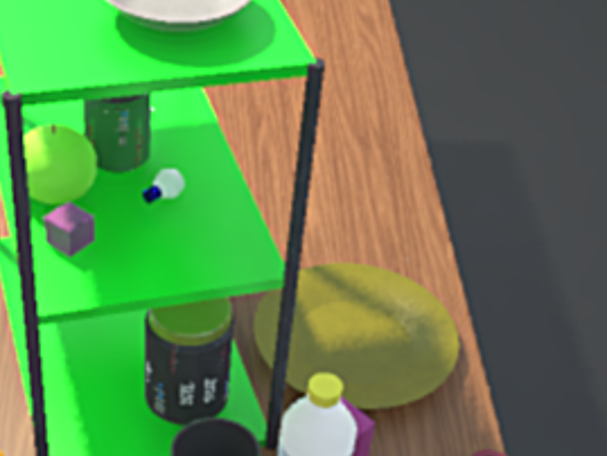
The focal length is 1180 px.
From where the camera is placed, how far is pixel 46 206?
109.6 centimetres

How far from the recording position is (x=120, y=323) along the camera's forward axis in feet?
4.26

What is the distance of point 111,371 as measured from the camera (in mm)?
1242

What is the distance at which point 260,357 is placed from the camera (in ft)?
4.25

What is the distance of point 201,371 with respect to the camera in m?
1.14

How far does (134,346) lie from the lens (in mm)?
1274

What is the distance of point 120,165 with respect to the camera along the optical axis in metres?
1.13

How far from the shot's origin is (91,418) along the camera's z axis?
3.901ft
